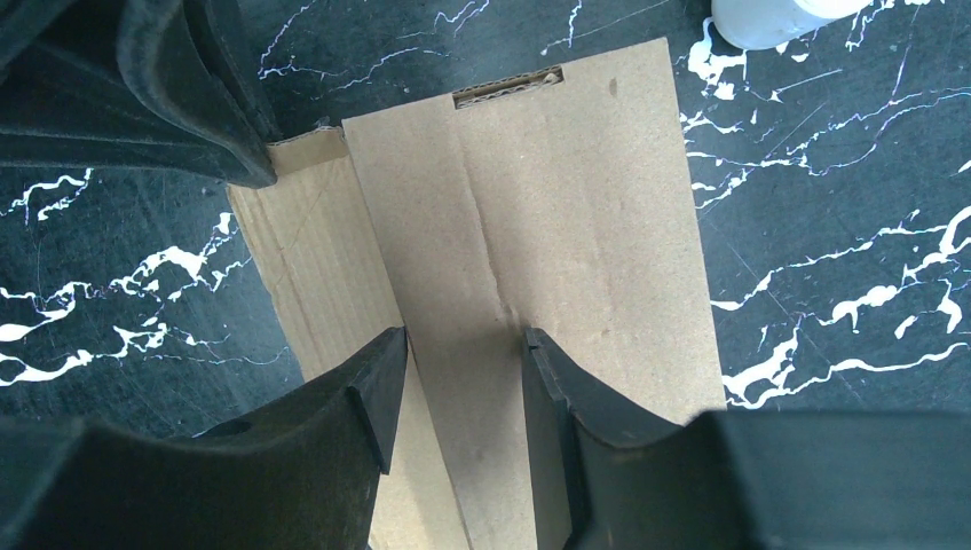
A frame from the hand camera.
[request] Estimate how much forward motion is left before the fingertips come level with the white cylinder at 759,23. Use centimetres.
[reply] Approximately 7.6 centimetres.
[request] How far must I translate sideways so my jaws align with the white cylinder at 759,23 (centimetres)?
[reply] Estimate: 9.4 centimetres right.
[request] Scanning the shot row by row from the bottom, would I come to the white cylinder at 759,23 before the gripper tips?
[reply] No.
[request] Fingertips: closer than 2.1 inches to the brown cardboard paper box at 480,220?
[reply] Yes.
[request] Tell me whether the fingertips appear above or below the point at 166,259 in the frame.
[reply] The fingertips appear below the point at 166,259 in the frame.
